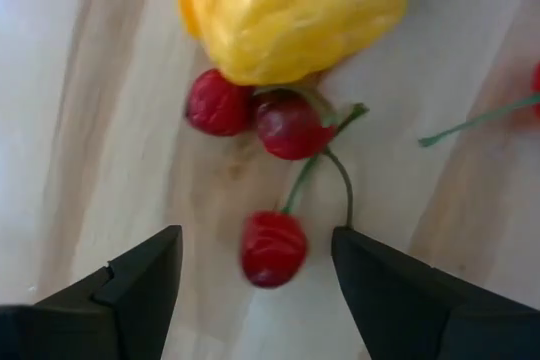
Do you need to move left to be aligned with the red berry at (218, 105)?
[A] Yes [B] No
A
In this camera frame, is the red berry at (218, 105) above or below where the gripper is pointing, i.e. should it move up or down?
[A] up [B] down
A
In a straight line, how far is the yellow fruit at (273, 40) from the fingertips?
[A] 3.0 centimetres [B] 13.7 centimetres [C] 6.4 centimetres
C
